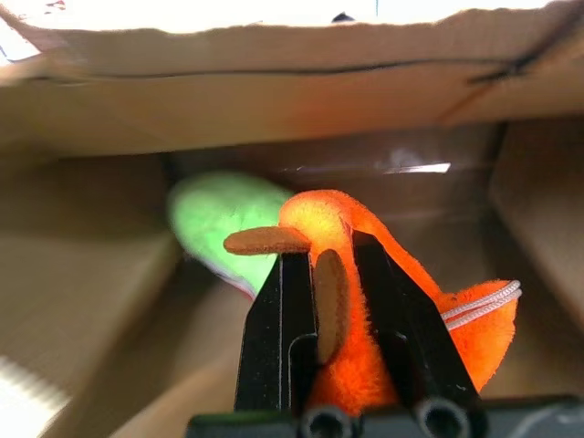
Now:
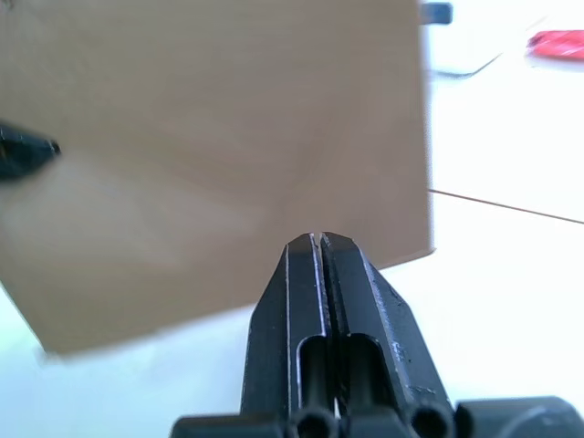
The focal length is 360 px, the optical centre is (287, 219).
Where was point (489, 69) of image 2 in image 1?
out of view
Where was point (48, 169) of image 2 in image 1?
out of view
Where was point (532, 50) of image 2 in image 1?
out of view
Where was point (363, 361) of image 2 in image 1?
on the gripper
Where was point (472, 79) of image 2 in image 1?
out of view
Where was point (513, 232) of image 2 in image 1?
out of view
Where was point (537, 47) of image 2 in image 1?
out of view
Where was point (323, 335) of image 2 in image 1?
on the gripper
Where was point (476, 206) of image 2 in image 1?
out of view
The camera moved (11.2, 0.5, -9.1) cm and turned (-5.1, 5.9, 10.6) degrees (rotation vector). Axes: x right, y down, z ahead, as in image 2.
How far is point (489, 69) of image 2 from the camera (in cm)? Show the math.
Match in image 1: out of view, so can't triangulate
Depth by eye ≈ 34.0 cm
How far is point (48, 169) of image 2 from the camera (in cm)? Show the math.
Match in image 1: out of view, so can't triangulate
Depth by eye ≈ 12.4 cm
